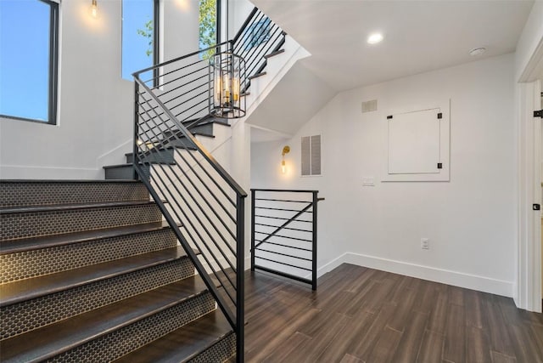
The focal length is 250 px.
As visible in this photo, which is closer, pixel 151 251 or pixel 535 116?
pixel 151 251

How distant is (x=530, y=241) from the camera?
244 centimetres

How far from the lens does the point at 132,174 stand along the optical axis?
8.48 ft

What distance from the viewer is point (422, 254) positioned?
3287 millimetres

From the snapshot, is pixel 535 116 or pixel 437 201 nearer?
pixel 535 116

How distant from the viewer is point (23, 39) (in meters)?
2.76

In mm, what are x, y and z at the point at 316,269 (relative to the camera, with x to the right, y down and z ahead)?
(508, 997, 2842)

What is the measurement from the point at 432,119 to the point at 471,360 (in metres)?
2.61

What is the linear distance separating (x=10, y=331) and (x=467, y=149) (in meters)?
4.18

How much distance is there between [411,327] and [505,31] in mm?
2864

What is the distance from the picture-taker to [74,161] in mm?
3051

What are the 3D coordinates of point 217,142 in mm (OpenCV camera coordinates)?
(-699, -507, 3234)

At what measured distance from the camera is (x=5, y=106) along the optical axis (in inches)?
104

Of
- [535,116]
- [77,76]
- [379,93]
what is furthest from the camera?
[379,93]

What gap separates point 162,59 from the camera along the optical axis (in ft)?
12.7

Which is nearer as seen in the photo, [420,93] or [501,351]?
[501,351]

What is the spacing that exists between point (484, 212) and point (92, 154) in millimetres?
4851

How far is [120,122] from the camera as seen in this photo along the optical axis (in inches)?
135

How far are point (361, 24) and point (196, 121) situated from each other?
213 centimetres

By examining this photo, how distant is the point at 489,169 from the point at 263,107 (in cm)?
281

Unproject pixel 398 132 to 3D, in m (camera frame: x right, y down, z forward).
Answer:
(1.76, -0.68, 3.46)

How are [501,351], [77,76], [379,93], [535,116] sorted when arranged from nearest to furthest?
[501,351], [535,116], [77,76], [379,93]

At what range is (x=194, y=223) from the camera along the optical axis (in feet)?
10.3
